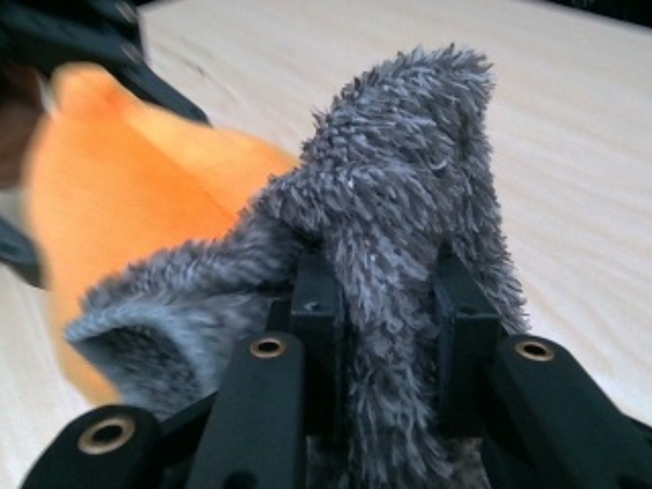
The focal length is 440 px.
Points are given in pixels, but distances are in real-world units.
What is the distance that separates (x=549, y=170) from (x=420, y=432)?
0.870 ft

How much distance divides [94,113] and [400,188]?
10.8 cm

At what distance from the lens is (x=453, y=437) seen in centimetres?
7.6

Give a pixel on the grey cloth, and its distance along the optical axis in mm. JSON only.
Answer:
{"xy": [398, 204], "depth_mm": 83}

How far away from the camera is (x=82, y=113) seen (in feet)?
0.456

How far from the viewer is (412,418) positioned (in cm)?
7.6

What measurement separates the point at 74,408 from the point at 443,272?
19.2 cm

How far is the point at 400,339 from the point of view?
7.8 centimetres

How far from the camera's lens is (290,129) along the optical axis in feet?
1.118

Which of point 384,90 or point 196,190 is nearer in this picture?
point 384,90

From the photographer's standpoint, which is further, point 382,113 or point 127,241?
point 127,241

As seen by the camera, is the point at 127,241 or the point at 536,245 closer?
the point at 127,241

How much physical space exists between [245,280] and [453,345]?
0.044m

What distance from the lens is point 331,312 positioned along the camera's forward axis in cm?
7.2

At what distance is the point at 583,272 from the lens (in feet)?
0.766

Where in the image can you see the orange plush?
(133, 184)

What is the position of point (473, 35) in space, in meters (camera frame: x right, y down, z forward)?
(0.146, -0.206, 0.434)

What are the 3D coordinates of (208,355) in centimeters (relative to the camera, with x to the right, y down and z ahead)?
(-2.3, 2.2, 8.7)

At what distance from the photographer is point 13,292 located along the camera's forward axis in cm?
24.8
